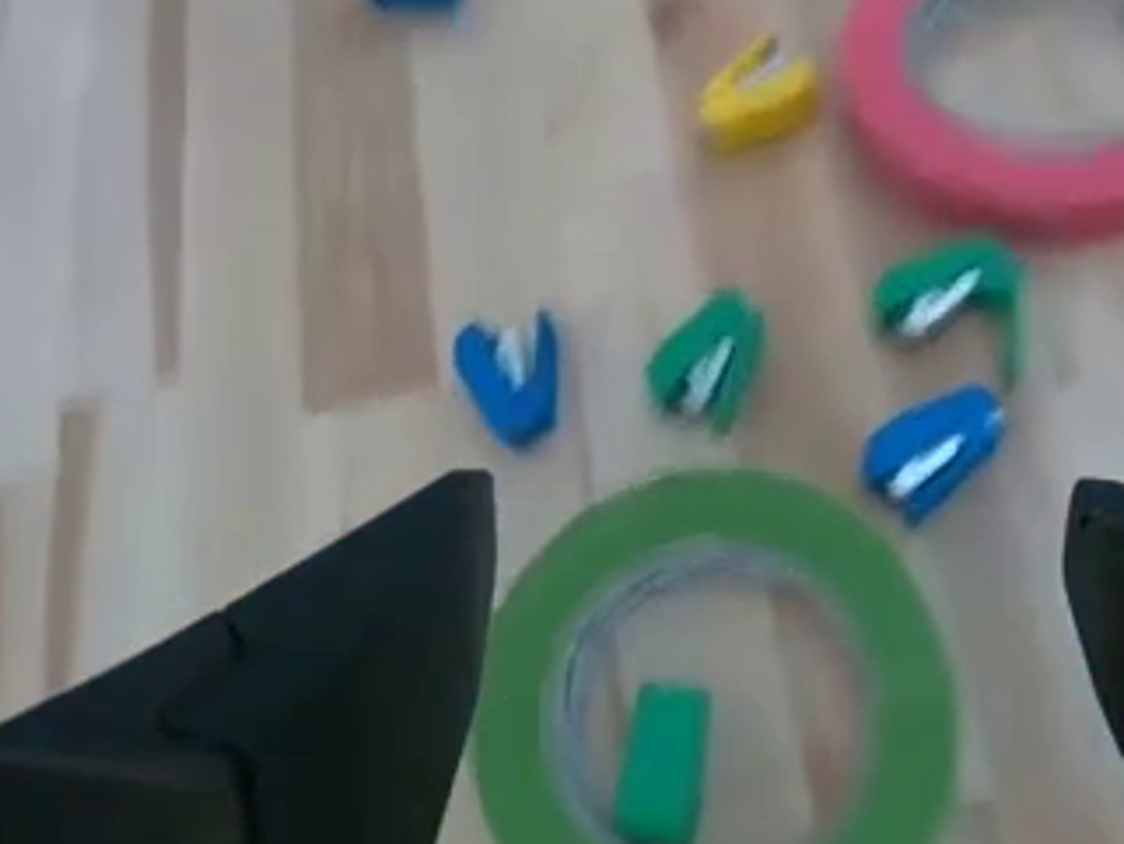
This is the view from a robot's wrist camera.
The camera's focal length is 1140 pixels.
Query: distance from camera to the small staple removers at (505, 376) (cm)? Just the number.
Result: 33.4
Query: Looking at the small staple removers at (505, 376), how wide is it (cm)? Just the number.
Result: 2.8
